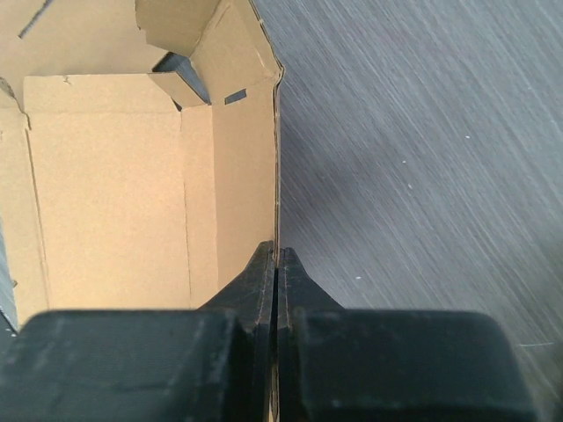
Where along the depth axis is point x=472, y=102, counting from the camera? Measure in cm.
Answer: It's about 28.9 centimetres away.
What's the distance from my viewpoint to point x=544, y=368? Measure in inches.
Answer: The depth is 11.8 inches.
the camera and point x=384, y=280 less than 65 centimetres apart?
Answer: Yes.
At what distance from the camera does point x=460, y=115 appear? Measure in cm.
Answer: It's 29.0 centimetres away.
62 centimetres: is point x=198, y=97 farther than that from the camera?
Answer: No.
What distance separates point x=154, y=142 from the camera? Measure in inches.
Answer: I'd estimate 11.2 inches.
